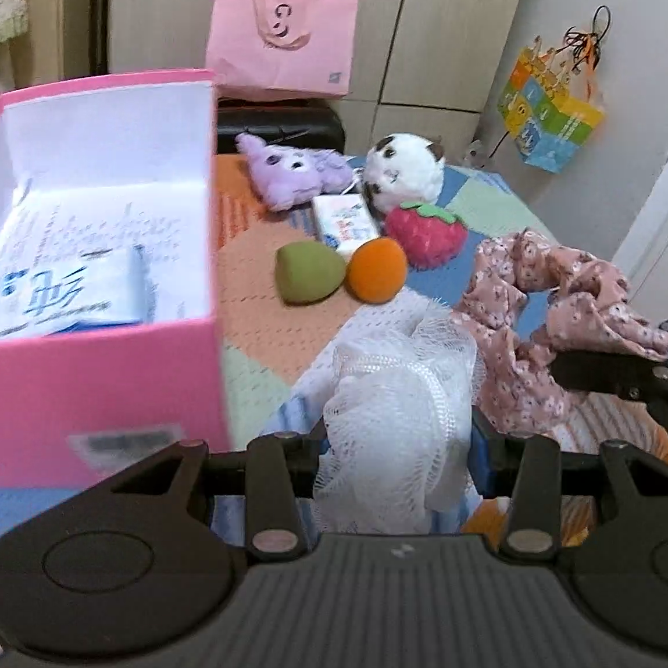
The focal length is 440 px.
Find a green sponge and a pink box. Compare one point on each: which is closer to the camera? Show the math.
Green sponge: at (309, 268), depth ≈ 26.4 cm
Pink box: at (53, 410), depth ≈ 11.3 cm
Depths: 11.3 < 26.4
Answer: pink box
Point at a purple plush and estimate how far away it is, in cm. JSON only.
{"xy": [289, 177], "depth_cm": 33.1}
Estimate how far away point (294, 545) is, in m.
0.06
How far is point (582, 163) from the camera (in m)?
0.87
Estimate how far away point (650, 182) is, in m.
0.71
